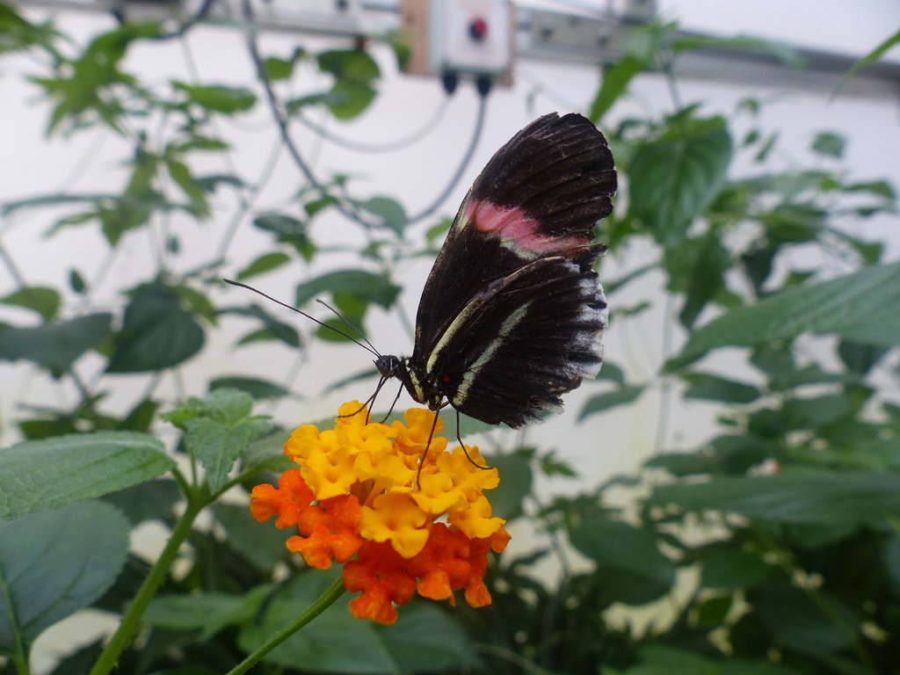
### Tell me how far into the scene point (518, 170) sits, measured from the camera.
~9.0 centimeters

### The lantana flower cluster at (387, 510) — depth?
~7.1 centimeters

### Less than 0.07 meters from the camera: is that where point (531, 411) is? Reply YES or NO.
NO

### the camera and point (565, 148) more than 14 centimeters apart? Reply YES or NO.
NO

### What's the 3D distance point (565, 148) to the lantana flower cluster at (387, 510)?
~5.0 centimeters

